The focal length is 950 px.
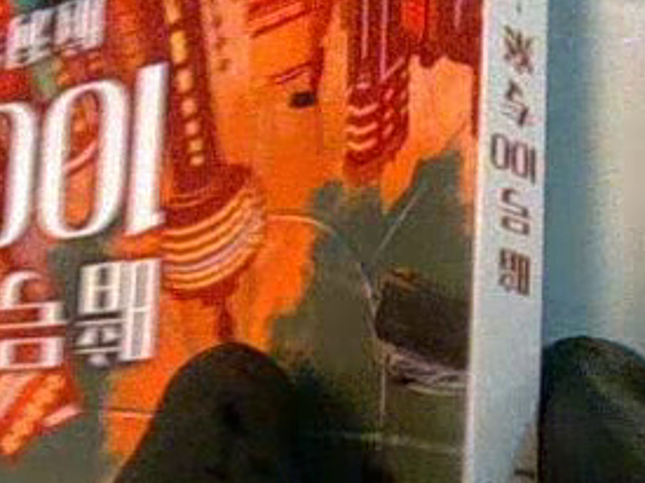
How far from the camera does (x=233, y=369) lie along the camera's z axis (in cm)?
9.4

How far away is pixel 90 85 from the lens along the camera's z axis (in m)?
0.140

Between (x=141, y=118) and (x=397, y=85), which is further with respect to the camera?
(x=141, y=118)

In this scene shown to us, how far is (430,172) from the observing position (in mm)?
101

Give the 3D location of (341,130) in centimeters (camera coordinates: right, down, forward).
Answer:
(0.2, -1.3, 11.0)

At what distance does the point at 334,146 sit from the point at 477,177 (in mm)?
20

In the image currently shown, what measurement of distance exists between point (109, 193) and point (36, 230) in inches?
0.63

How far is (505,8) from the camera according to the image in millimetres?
103

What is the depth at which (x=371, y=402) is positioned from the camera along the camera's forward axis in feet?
0.314

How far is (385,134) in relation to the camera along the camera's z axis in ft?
0.347

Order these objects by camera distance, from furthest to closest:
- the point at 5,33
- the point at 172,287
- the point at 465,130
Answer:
the point at 5,33, the point at 172,287, the point at 465,130

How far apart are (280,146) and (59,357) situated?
48 millimetres

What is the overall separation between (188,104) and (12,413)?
0.179 ft

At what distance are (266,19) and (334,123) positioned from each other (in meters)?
0.019

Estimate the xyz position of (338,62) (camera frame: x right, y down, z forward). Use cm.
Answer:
(0.2, -2.1, 11.2)

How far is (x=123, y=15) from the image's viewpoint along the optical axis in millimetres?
137

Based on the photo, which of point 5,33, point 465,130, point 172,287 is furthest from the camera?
point 5,33

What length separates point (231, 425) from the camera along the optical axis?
8.3 cm

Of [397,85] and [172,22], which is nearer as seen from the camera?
[397,85]

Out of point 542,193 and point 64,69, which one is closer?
point 542,193

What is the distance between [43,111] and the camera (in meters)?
0.145

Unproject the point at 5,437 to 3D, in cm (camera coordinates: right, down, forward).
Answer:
(-4.8, 3.0, 14.2)
